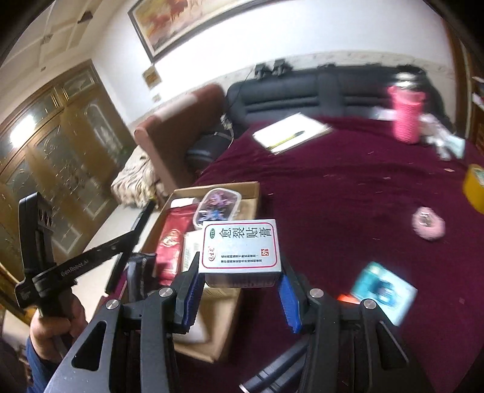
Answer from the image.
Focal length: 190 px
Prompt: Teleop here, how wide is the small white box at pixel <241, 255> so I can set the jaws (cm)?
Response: 4.4 cm

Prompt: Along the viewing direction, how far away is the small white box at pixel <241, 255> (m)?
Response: 0.099 m

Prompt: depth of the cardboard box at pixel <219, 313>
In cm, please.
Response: 22.8 cm

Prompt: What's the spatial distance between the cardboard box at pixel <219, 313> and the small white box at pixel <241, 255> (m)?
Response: 0.177 m

